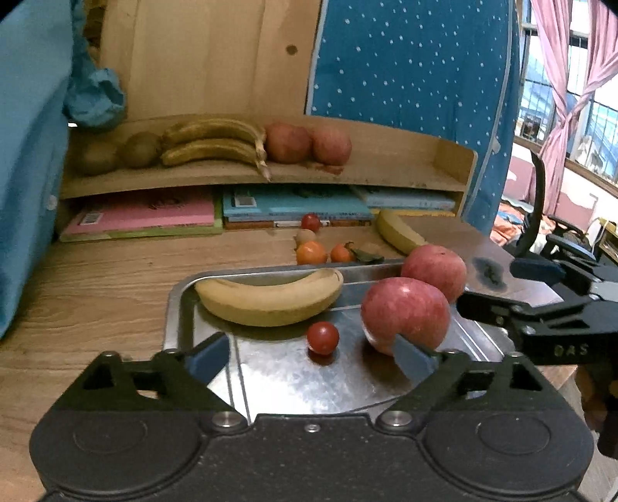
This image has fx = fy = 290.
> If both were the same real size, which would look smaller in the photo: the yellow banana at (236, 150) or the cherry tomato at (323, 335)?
the yellow banana
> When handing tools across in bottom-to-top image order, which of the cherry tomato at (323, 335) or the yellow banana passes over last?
the yellow banana
